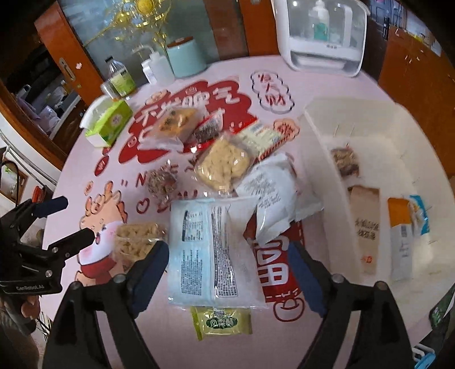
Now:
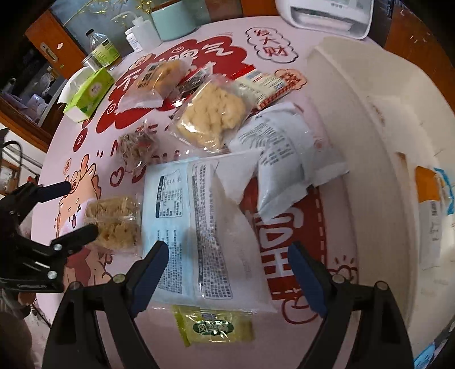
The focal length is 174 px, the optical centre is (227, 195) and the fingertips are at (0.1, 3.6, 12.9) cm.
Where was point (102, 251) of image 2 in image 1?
[127, 264]
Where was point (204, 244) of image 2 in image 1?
[219, 259]
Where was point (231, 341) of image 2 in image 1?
[235, 333]
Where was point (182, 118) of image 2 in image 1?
[202, 167]
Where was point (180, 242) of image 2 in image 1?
[201, 258]
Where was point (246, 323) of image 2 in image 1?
[246, 318]
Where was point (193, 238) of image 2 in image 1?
[211, 256]
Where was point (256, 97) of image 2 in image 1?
[258, 150]
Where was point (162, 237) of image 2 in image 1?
[187, 255]
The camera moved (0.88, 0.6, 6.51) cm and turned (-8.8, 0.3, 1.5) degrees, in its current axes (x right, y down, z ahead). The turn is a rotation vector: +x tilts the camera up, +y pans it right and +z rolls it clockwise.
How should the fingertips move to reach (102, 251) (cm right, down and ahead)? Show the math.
Same point in image 1: (127, 264)
Lens distortion: too large to triangulate
Estimated depth ≈ 17.8 cm
Right of the camera ≈ -16.6 cm
Down from the camera ≈ 7.4 cm
Offset = (right, down, depth) - fingertips = (-16.6, 7.4, 17.8) - (0.1, 3.6, 12.9) = (-16.7, 3.8, 4.9) cm
Would the fingertips close on that exact spot? no
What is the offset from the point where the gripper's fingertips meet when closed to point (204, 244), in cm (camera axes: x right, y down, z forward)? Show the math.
Same point in image 1: (219, 259)
Lens distortion: small
Without the rotation = (219, 259) rotated by (8.8, -0.3, -1.5) degrees = (220, 230)
Disparity in x = 220 - 204 = 16 px
Pixels from centre = 220 - 227 = -7 px
Depth = (focal length · move right - pixels from centre · move ahead) / disparity = (174 · 0.88 - (-7) · 6.51) / 16 = (153.12 - (-45.57)) / 16 = 198.69 / 16 = 12.4 cm
Right of the camera = (x - centre x) · depth / focal length = (204 - 227) · 12.4 / 174 = -1.6 cm
Down from the camera = (y - centre y) · depth / focal length = (244 - 195) · 12.4 / 174 = 3.5 cm
Offset = (right, down, depth) - fingertips = (-1.6, 3.5, 12.4) - (0.1, 3.6, 12.9) = (-1.7, -0.1, -0.5) cm
Would the fingertips close on that exact spot? yes
